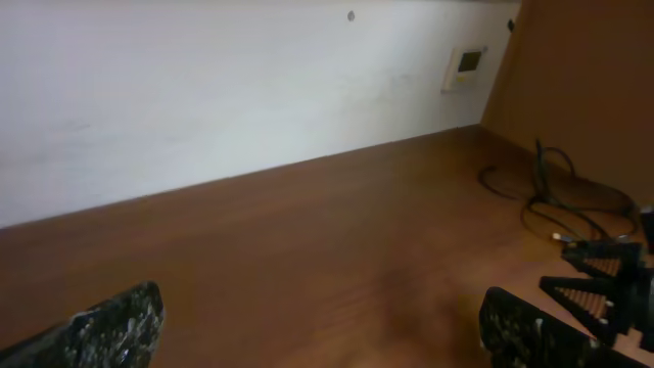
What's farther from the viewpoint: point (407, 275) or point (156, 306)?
I think point (407, 275).

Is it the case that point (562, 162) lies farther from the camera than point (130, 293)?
Yes.

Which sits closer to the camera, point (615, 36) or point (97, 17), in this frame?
It's point (97, 17).

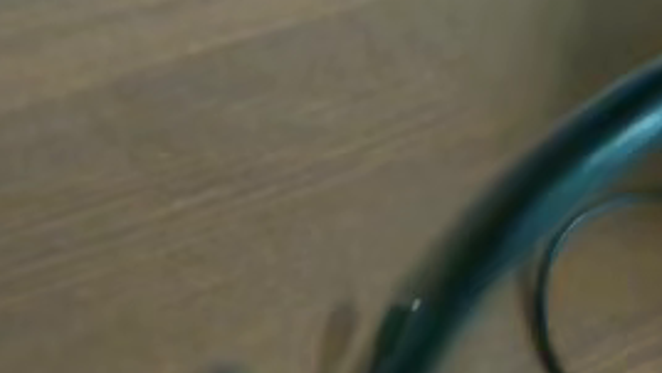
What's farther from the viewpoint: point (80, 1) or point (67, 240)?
I think point (80, 1).

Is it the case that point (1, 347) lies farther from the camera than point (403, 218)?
No.

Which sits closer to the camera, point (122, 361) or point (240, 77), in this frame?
It's point (122, 361).

